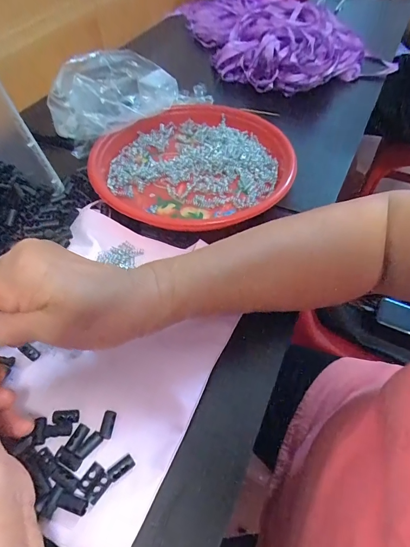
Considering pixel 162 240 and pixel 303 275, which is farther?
pixel 162 240

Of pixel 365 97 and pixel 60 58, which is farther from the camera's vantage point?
pixel 60 58

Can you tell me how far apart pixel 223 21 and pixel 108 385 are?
0.698m

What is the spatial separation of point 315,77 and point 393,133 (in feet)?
1.715

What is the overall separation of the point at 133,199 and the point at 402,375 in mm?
310

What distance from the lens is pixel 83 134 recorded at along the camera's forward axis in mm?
440

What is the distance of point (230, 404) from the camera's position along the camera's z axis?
281mm

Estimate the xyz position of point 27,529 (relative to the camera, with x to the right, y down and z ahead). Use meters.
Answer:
(-0.088, 0.127, 0.170)

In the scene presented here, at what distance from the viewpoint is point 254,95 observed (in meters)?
0.580

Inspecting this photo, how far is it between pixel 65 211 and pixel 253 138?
10.03 inches

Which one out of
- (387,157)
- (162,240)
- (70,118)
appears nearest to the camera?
(162,240)

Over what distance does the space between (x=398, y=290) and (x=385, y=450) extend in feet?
0.412

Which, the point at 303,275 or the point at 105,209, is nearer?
the point at 303,275

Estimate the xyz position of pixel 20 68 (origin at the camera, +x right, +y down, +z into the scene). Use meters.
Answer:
(-0.401, -0.446, 0.750)

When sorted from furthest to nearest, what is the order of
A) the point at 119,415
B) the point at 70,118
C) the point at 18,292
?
1. the point at 70,118
2. the point at 119,415
3. the point at 18,292

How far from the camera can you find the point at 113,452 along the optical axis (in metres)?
0.252

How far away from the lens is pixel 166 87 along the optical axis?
0.459 m

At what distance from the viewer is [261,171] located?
16.35 inches

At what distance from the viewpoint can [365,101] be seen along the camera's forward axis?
626mm

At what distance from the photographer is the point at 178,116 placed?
0.479m

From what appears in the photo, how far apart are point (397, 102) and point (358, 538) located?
82.1 centimetres

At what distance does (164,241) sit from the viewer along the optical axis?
0.371 meters

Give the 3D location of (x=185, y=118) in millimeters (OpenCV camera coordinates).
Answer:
(-27, -217, 481)
